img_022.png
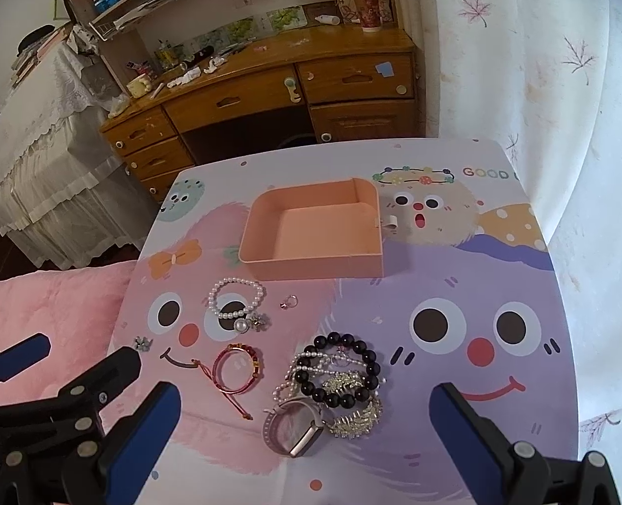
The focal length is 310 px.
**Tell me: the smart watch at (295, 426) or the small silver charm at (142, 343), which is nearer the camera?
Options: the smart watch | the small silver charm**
the smart watch

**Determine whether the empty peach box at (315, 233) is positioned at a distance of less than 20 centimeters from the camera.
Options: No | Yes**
No

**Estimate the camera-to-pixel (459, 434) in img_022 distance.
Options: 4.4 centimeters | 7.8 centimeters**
7.8 centimeters

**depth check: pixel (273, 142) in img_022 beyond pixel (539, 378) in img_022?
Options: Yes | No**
Yes

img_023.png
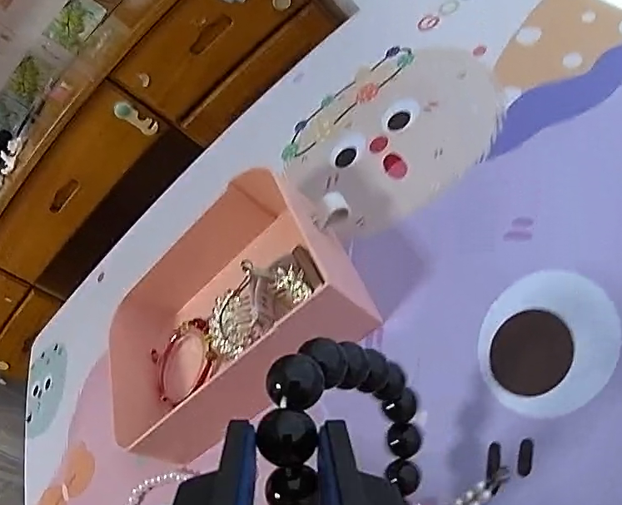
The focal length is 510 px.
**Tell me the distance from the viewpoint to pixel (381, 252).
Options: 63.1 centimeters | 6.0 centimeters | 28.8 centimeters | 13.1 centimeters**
28.8 centimeters

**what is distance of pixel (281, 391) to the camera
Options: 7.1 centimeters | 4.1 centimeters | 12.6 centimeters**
12.6 centimeters

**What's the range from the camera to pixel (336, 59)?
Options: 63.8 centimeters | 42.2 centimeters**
42.2 centimeters

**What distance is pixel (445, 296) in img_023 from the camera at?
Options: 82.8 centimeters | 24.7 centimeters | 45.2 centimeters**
24.7 centimeters

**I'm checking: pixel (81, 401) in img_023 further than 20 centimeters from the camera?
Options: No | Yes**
Yes

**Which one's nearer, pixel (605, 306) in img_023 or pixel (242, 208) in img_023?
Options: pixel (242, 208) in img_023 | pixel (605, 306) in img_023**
pixel (605, 306) in img_023

